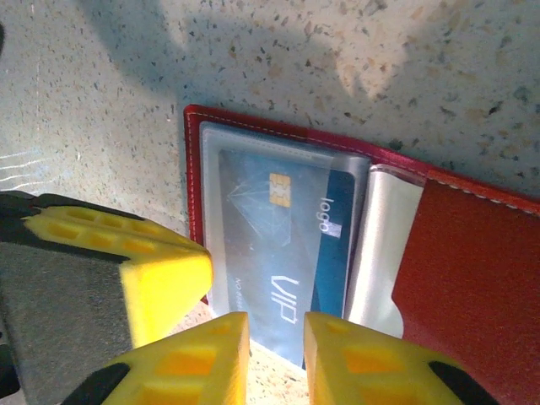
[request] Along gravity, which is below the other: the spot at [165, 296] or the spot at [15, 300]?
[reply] It's the spot at [165, 296].
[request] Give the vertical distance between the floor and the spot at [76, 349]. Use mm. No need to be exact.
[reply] It's 75 mm up.
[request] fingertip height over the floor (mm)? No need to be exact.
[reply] I'd estimate 39 mm.
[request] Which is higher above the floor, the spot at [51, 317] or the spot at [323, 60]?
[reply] It's the spot at [51, 317].
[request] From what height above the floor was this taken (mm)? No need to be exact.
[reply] The camera is at 95 mm.
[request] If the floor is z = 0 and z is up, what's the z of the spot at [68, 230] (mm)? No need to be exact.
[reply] Its height is 62 mm.
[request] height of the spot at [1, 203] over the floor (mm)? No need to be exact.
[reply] Its height is 73 mm.
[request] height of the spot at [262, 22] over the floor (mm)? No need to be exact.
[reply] It's 0 mm up.
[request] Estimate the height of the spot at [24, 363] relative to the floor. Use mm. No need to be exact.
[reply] Its height is 87 mm.
